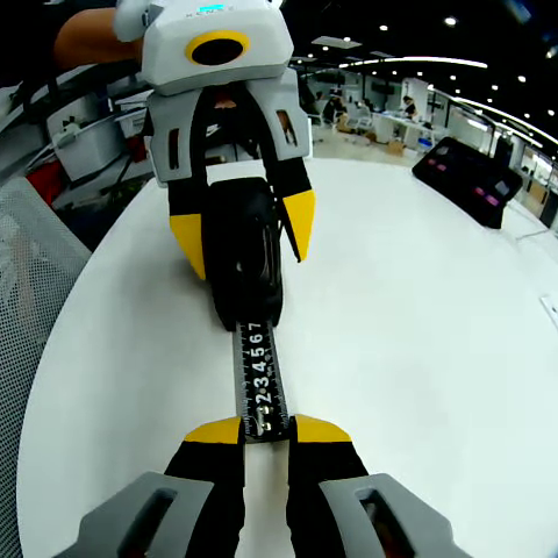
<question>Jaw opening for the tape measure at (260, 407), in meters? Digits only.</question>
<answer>0.024</answer>
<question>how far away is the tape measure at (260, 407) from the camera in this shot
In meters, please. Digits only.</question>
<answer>0.120</answer>
